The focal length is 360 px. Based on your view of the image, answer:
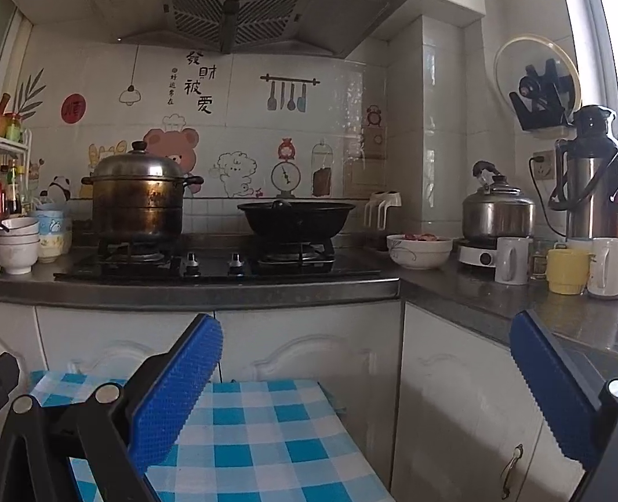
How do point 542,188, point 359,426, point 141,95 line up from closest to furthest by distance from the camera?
point 359,426, point 542,188, point 141,95

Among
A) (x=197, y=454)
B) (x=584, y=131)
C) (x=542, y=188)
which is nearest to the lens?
(x=197, y=454)

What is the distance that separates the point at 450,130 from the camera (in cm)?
105.4

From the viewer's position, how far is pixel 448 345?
0.619 metres

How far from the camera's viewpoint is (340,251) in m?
1.103

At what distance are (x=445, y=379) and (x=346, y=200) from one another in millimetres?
794

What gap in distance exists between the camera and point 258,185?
1.194 meters

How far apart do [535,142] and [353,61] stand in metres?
0.732

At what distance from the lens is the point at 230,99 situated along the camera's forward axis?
112.5 cm

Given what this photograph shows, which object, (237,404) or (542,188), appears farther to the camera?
(542,188)

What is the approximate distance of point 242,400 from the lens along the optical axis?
0.634 m

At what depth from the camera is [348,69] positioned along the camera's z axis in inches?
47.53

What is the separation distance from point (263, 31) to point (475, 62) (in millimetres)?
721

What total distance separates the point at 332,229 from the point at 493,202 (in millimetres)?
415

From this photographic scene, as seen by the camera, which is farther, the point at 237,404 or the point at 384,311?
the point at 384,311

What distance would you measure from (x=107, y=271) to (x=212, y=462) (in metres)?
0.448

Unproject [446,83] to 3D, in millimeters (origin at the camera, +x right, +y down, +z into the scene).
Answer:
(444, -555, 1027)

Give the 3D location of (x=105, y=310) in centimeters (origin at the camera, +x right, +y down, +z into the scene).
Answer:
(-41.3, 12.7, 63.0)

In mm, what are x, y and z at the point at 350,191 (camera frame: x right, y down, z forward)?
(149, -217, 1275)

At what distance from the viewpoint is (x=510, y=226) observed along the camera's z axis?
767 mm

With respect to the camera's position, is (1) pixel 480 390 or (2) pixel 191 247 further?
(2) pixel 191 247

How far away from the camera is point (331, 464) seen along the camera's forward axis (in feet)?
1.508

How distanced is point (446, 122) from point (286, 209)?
2.055 ft
